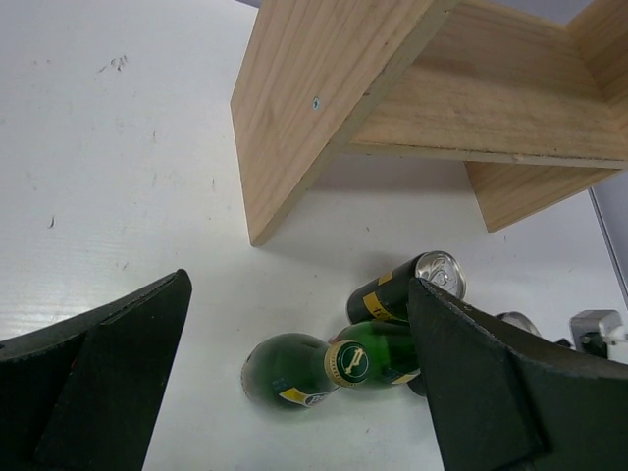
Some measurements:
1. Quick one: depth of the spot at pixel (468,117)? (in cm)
32.8 cm
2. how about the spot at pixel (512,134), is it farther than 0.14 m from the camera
yes
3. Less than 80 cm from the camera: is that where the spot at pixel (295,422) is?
yes
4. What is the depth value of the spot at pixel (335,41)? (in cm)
24.8 cm
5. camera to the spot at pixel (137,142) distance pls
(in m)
0.431 m
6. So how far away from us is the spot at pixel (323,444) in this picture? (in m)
0.394 m
